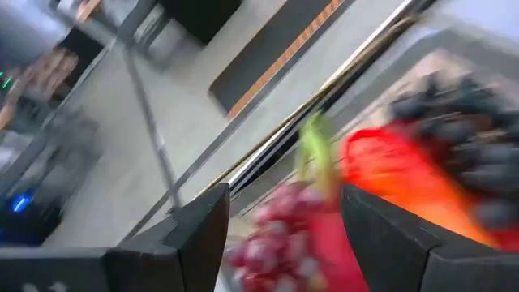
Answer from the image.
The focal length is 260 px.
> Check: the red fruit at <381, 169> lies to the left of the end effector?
no
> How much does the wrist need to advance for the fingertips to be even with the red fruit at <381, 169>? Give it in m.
Close to 0.065 meters.
